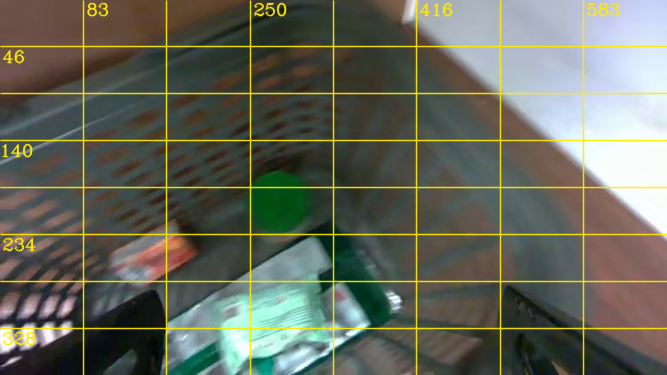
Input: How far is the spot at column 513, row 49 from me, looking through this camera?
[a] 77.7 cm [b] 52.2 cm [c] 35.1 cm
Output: b
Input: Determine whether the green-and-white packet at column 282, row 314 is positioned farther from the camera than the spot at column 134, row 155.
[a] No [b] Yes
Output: b
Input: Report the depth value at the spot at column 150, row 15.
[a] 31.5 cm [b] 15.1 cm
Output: a
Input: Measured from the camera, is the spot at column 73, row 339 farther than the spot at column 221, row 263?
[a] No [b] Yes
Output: a
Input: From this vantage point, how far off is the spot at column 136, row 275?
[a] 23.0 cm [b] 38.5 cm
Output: b
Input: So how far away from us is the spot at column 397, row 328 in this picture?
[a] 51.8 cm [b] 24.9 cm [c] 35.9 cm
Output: c
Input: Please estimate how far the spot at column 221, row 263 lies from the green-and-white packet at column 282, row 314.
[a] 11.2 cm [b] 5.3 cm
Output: a
